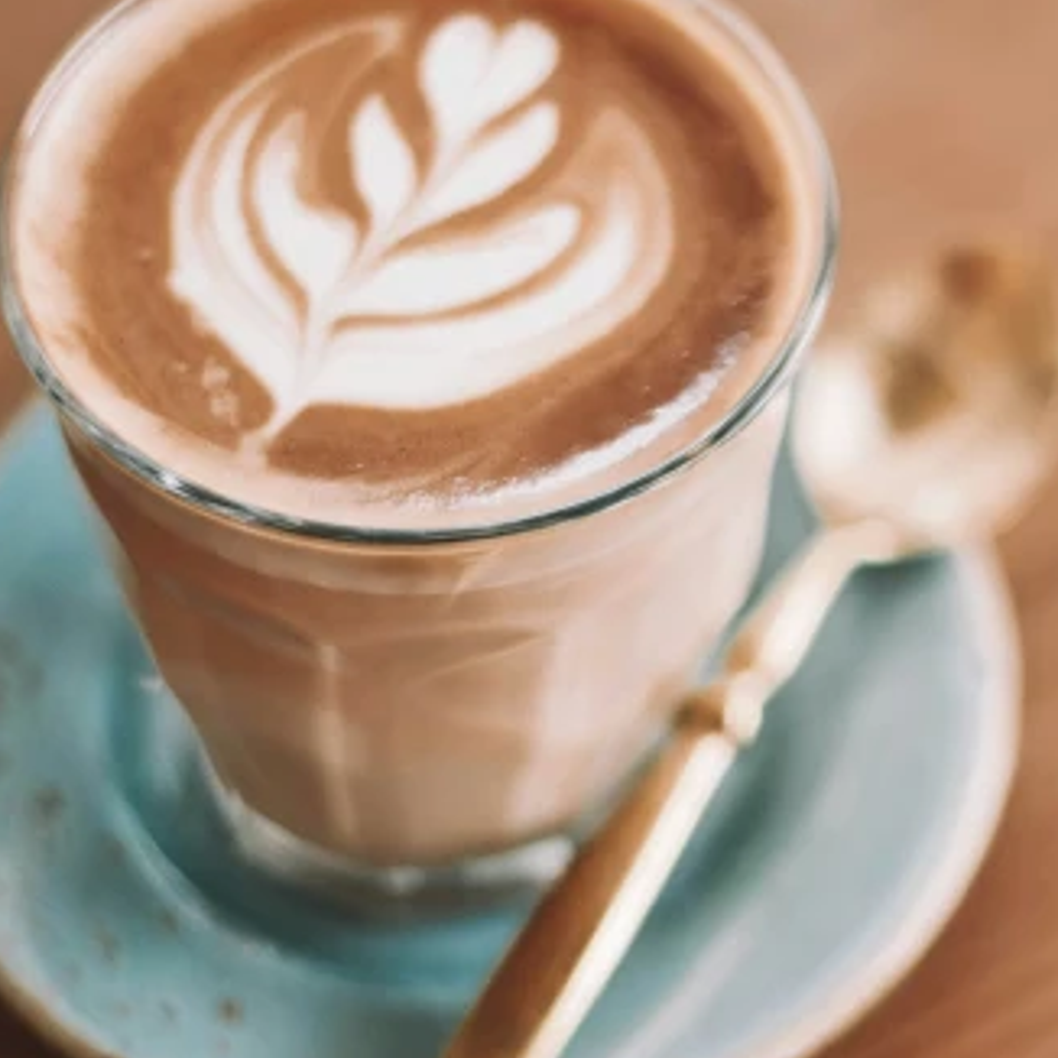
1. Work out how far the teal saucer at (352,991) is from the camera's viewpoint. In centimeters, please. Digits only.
36.0
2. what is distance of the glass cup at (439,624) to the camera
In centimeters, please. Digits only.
34.1
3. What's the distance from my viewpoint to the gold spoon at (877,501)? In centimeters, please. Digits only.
40.8
